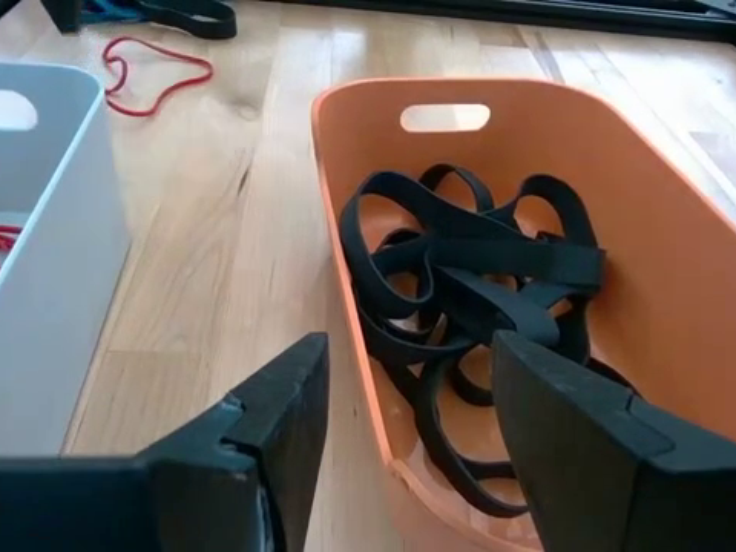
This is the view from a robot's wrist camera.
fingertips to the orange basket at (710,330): 153 mm
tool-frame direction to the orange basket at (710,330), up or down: down
